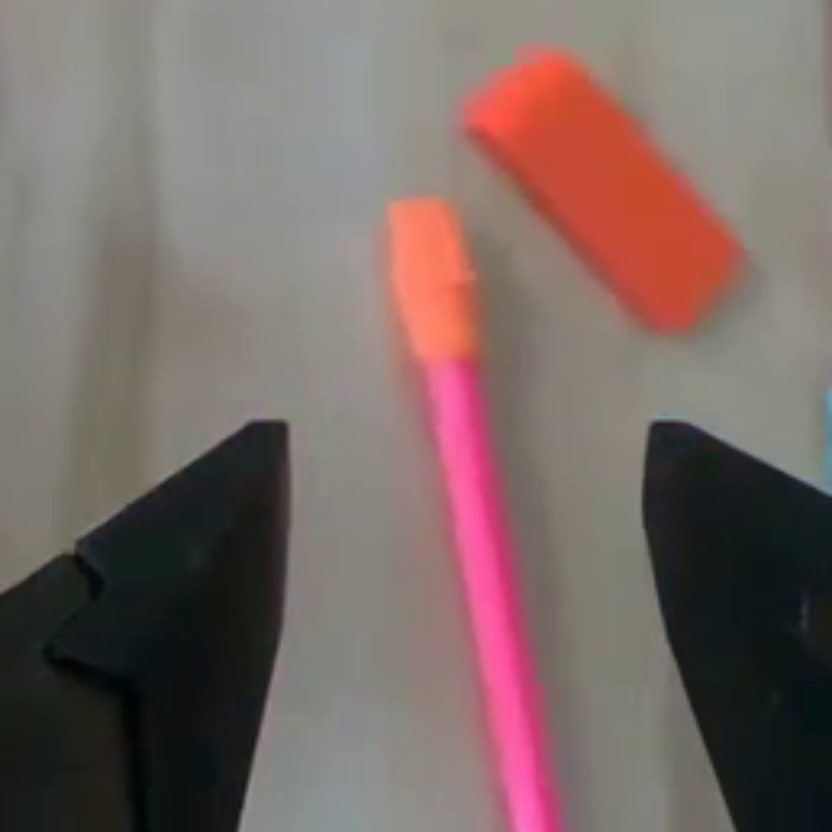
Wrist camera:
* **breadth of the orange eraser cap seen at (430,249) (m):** 0.012
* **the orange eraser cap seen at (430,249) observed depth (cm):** 16.1
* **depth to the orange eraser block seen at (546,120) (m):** 0.170
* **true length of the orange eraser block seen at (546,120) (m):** 0.052
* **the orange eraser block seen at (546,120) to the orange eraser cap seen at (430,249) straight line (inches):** 1.2
